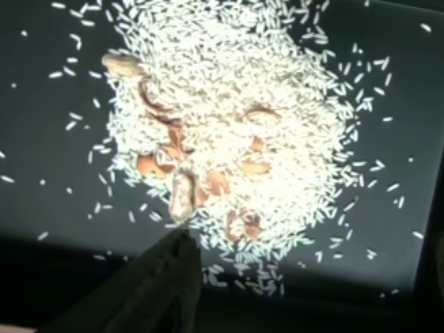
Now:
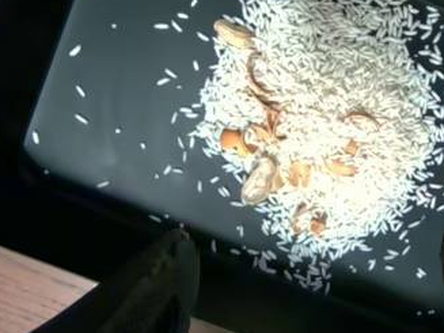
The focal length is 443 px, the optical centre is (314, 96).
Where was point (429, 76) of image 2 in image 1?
[320, 57]
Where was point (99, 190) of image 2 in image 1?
[41, 242]
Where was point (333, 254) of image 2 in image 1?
[278, 255]
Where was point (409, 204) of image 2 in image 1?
[338, 188]
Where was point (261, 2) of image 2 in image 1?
[139, 28]
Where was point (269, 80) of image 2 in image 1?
[165, 100]
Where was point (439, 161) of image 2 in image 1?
[354, 137]
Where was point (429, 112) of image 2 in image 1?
[330, 92]
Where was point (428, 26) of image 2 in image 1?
[304, 9]
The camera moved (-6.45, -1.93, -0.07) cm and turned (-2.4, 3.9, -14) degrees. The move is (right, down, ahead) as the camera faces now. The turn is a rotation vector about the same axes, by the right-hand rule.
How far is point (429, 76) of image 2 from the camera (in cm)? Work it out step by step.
Match in image 1: (320, 57)
Lens distortion: small
Corrected for the turn = (320, 57) rotated by (2.4, -3.9, 14) degrees = (302, 37)
Disparity in x = 302 - 429 = -127 px
Pixels from centre = 302 - 314 = -12 px
Depth = (focal length * move right - pixels from centre * move ahead) / disparity = (443 * (-6.45) - (-12) * (-0.07)) / (-127) = (-2857.35 - 0.84) / (-127) = -2858.19 / (-127) = 22.5 cm
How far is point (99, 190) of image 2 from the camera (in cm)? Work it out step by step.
Match in image 1: (41, 242)
Lens distortion: small
Corrected for the turn = (41, 242) rotated by (2.4, -3.9, 14) degrees = (-26, 152)
Disparity in x = -26 - 99 = -125 px
Pixels from centre = -26 - 314 = -340 px
Depth = (focal length * move right - pixels from centre * move ahead) / disparity = (443 * (-6.45) - (-340) * (-0.07)) / (-125) = (-2857.35 - 23.8) / (-125) = -2881.15 / (-125) = 23.0 cm
